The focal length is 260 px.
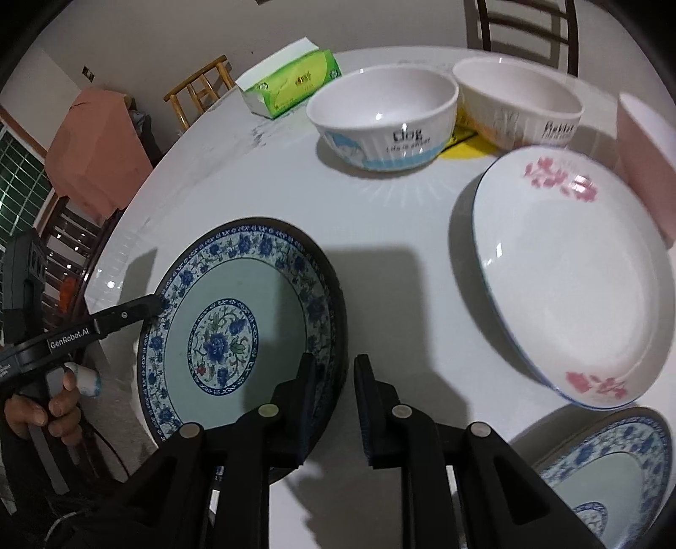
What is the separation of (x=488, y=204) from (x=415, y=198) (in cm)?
5.8

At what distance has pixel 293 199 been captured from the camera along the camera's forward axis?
8.35 inches

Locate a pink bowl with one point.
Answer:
[646, 161]

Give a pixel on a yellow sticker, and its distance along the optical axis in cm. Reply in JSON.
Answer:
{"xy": [468, 144], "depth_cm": 17.6}

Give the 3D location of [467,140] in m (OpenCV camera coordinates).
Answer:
(0.118, -0.134, 0.178)

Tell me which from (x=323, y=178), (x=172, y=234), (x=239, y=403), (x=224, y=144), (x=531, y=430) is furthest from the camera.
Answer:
(x=224, y=144)

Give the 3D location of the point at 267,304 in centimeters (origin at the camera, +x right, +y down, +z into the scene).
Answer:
(-4.4, 0.8, 16.7)

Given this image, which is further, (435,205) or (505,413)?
(435,205)

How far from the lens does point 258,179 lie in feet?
0.808

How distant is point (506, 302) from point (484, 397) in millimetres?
51

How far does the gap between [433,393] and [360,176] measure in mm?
170

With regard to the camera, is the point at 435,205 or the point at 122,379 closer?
the point at 435,205

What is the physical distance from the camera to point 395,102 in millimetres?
184

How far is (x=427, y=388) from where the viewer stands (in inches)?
4.89

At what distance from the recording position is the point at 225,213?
0.243m

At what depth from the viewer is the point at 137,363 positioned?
17.8 cm

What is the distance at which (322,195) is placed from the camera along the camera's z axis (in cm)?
20.3

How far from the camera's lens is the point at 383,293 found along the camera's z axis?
15.3 centimetres

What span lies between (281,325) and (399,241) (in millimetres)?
93
